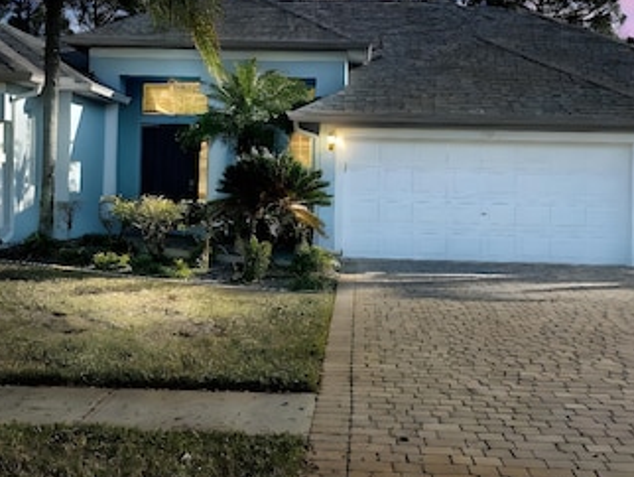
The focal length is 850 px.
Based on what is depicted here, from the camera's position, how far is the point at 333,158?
597 inches

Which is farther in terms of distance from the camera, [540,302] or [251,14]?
[251,14]

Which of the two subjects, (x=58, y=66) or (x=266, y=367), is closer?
(x=266, y=367)

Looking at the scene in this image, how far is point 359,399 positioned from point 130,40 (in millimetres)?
12683

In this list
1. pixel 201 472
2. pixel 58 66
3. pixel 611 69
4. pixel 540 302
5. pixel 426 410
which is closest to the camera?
pixel 201 472

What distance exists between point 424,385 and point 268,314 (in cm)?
312

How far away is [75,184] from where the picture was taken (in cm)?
1705

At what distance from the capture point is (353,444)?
5.61 m

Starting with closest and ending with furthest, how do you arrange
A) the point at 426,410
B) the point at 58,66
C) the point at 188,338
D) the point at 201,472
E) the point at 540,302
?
1. the point at 201,472
2. the point at 426,410
3. the point at 188,338
4. the point at 540,302
5. the point at 58,66

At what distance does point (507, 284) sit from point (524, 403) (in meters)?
6.28

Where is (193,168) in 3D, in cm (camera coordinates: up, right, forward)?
(148, -259, 1793)

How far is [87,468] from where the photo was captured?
4.94 m

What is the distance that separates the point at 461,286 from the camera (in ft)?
41.3

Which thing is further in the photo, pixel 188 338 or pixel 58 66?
pixel 58 66

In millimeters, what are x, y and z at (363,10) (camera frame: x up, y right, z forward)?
(5675, 1155, 20905)

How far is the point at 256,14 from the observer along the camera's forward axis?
18.5 meters

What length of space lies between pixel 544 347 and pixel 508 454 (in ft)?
10.8

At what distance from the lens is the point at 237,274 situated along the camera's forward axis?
41.8ft

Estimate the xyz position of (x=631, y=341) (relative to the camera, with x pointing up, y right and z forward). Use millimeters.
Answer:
(-1050, 3230, 8917)

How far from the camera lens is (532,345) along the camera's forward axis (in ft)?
28.4

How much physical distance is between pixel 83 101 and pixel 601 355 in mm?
12074

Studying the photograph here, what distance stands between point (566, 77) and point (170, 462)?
43.2 ft

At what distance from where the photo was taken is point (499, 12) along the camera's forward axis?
21024mm
